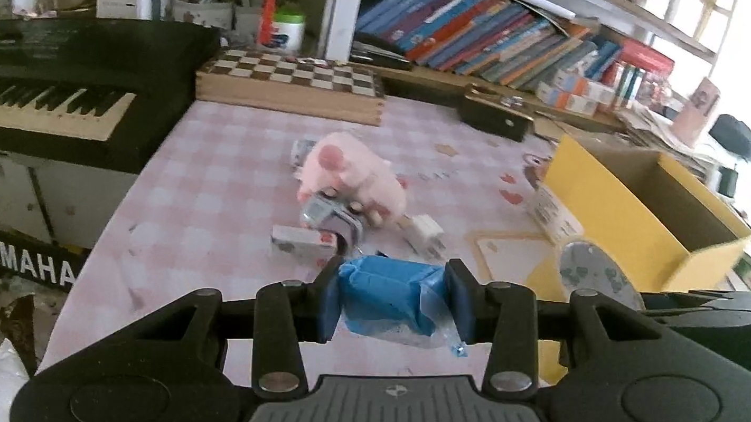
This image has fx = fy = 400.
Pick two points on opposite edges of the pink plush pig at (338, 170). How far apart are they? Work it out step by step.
Real span ≈ 9.9 cm
Edge pixels: (303, 163), (401, 185)
Span in the image = √((401 - 303)² + (185 - 163)²) = 100 px
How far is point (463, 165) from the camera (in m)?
0.57
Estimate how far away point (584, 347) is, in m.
0.07
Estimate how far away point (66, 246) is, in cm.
90.5
